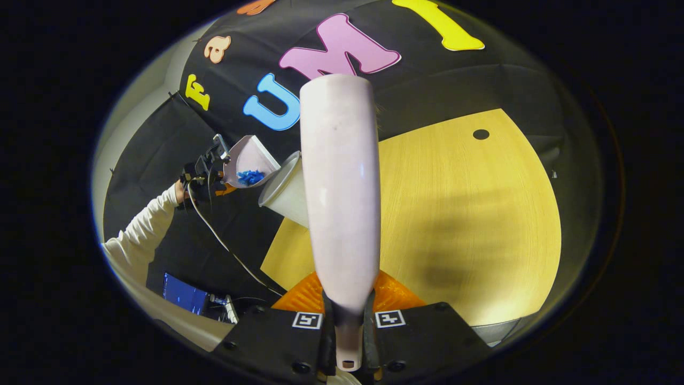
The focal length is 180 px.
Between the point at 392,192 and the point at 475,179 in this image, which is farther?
the point at 392,192

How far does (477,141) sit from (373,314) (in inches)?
21.22

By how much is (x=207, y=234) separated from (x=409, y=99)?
1459mm

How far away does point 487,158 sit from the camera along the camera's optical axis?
315 mm

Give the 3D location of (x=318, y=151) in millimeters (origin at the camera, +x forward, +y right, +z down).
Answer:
(77, -11, -24)

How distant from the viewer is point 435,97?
1.461 ft

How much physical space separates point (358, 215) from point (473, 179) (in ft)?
1.289

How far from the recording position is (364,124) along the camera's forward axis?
0.075 meters

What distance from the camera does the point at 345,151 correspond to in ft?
0.245

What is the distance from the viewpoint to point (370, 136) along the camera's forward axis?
3.07 inches

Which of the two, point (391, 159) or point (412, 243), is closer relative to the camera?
point (412, 243)

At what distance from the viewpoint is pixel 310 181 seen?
82 millimetres

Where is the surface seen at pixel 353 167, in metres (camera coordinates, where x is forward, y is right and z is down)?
(0.076, 0.005, -0.015)

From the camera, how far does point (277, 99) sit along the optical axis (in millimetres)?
676

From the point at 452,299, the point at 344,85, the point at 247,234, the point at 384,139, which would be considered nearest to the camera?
the point at 344,85

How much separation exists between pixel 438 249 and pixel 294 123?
2.888 ft

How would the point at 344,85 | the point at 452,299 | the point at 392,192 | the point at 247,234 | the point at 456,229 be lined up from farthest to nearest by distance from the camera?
the point at 247,234 > the point at 392,192 > the point at 456,229 > the point at 452,299 > the point at 344,85

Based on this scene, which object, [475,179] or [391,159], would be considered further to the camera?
[391,159]

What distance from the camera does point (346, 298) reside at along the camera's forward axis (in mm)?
87

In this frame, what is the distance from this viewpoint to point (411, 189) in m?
0.453

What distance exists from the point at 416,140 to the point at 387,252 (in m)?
0.461

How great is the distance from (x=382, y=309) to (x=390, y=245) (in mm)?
335

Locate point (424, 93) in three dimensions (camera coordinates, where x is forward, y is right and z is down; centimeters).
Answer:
(45.0, 28.5, -41.2)
